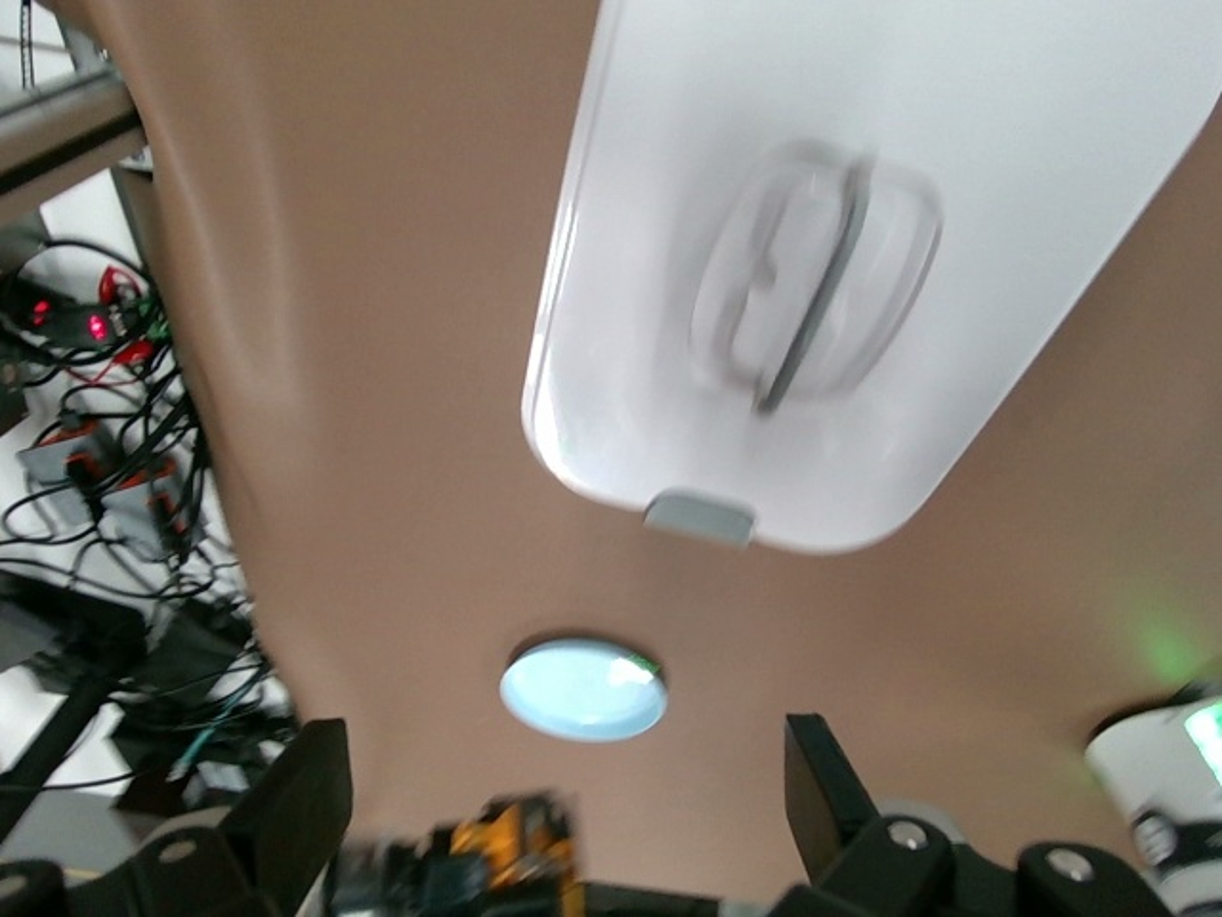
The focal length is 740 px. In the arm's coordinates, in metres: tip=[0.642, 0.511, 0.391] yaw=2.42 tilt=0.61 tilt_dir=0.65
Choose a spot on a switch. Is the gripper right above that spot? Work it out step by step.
Switch: pixel (501, 856)
Where the gripper would land: (652, 262)
Gap right in the picture ≈ -0.032 m
Gap up in the picture ≈ -0.120 m
Picture right, in the arm's axes = (cos(yaw), sin(yaw)) = (cos(2.42), sin(2.42)) = (-0.751, 0.661)
Picture up, in the arm's axes = (-sin(yaw), cos(yaw)) = (-0.661, -0.751)
Move = gap right * picture right + gap up * picture up = -0.032 * (-0.751, 0.661) + (-0.120) * (-0.661, -0.751) = (0.103, 0.069) m
Goal = tip + move = (0.642, 0.511) + (0.103, 0.069) = (0.745, 0.580) m
Length of the move = sqrt(0.103^2 + 0.069^2) = 0.124 m
Lined up (within 0.02 m)? 0.124 >= 0.02, so no
